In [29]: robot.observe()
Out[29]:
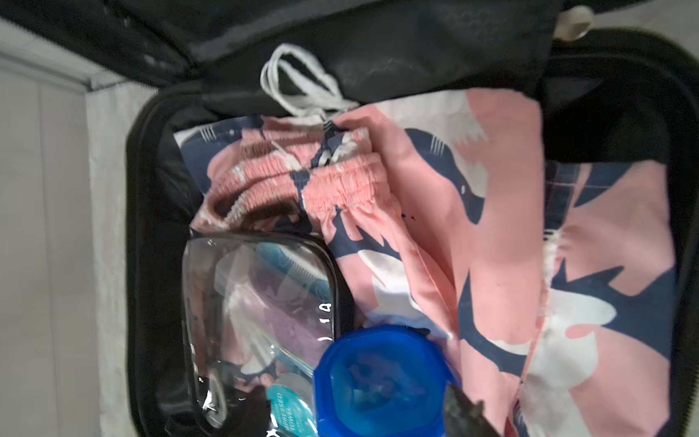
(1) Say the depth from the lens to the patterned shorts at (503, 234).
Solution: 12.8 centimeters
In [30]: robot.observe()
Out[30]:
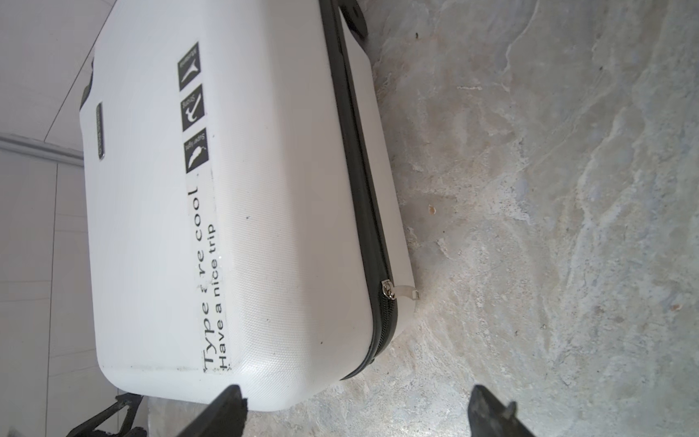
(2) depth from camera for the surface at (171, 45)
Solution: 21.3 centimeters
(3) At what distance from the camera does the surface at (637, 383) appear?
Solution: 20.5 centimeters
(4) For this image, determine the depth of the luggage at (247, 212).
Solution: 16.2 centimeters
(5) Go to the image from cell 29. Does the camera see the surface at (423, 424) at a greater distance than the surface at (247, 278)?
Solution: no
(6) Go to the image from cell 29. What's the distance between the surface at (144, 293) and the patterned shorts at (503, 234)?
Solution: 30.7 centimeters
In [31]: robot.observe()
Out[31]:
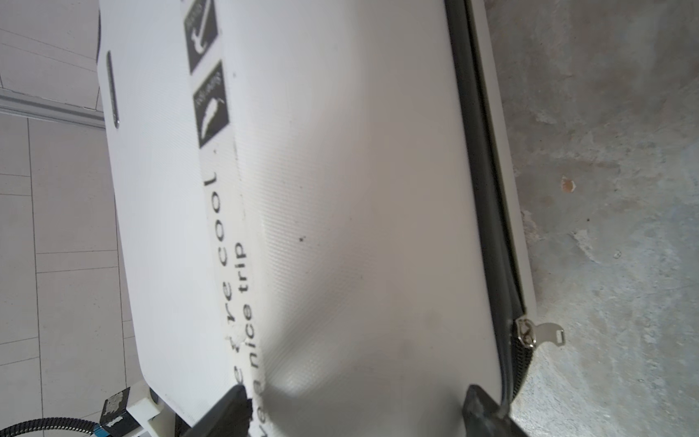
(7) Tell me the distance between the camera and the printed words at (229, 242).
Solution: 9.4 centimeters
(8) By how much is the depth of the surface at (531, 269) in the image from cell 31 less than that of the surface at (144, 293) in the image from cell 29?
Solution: 4.4 centimeters
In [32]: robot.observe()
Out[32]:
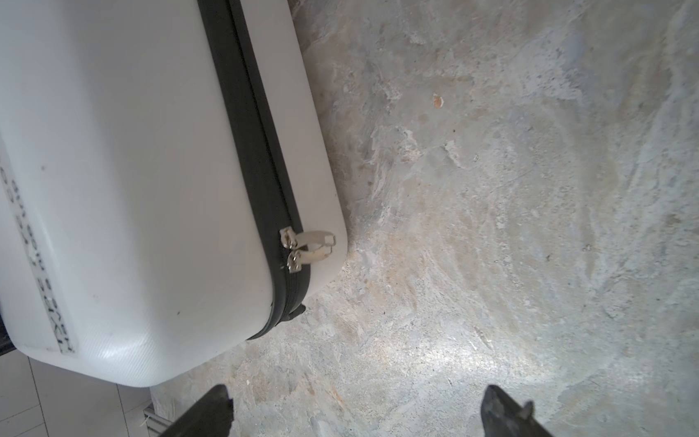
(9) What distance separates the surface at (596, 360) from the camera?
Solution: 18.9 centimeters
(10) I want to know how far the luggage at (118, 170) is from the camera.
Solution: 12.2 centimeters
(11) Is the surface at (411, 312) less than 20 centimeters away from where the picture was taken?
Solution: no
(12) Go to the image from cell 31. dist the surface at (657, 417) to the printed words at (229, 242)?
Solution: 27.5 centimeters
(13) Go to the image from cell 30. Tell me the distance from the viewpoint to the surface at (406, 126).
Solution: 34.7 centimeters
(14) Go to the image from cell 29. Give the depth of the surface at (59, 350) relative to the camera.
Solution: 54.9 centimeters
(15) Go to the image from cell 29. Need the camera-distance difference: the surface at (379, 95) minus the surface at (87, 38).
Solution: -6.0 centimeters
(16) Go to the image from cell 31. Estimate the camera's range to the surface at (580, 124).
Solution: 20.4 centimeters
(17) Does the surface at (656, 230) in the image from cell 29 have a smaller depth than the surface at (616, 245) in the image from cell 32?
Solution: yes
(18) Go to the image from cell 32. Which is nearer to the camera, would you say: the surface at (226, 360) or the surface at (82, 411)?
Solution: the surface at (226, 360)
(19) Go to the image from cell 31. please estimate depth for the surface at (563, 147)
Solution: 21.0 centimeters
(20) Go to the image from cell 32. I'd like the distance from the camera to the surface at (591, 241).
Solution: 18.8 centimeters
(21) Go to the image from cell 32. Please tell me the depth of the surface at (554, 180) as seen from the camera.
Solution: 19.7 centimeters
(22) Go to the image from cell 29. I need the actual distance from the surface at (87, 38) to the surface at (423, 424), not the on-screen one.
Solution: 34.5 centimeters
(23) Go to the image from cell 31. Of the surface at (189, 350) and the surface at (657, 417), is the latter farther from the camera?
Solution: yes
